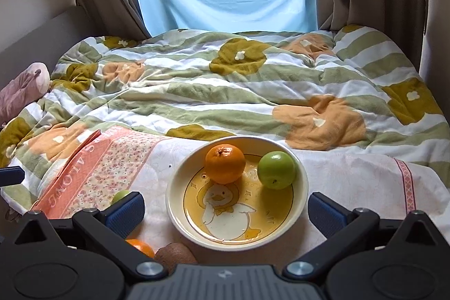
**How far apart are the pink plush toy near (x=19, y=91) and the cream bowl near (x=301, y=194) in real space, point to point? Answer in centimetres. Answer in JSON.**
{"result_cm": 129.9}

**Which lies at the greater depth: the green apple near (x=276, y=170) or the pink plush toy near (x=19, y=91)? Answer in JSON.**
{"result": "pink plush toy"}

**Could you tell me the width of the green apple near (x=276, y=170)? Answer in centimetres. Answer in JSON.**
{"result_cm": 5.7}

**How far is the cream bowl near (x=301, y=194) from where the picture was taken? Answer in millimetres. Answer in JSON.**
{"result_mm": 325}

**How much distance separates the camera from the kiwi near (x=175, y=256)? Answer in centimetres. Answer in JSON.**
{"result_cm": 28.1}

